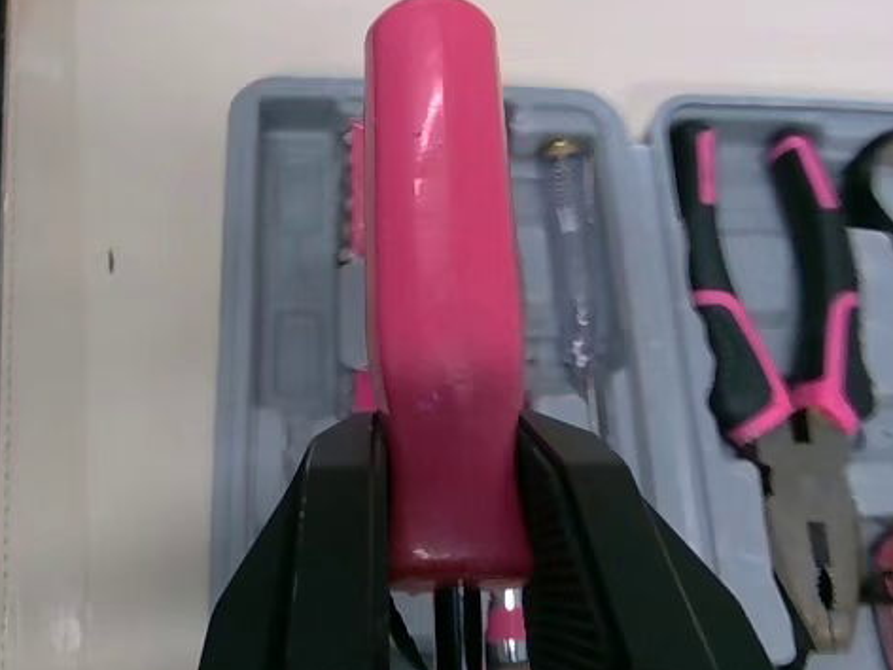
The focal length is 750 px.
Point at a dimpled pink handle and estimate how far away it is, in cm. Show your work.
Pixel: (443, 292)
Edge pixels: (367, 294), (518, 288)
Size in the image = √((518 − 367)² + (294 − 288)²) = 151 px
Physical size ≈ 2.0 cm
Distance = focal length × physical size ÷ size in the image = 750 × 2.0 ÷ 151 = 9.9 cm
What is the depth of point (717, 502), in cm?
19.9
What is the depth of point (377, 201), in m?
0.10
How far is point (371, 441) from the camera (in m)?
0.09
